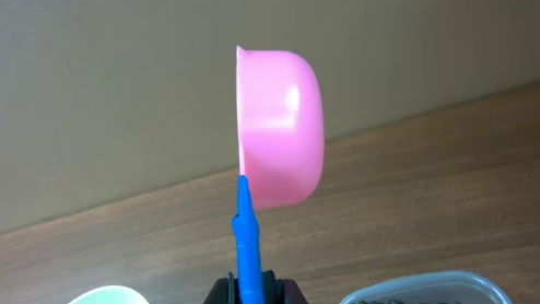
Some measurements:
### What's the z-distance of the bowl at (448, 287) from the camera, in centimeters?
approx. 33.7 centimeters

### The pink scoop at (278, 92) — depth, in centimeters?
approx. 12.9 centimeters

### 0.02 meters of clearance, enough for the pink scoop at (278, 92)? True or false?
false

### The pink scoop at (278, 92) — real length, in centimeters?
approx. 6.0 centimeters

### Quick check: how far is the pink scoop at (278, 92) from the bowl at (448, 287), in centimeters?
approx. 30.6 centimeters

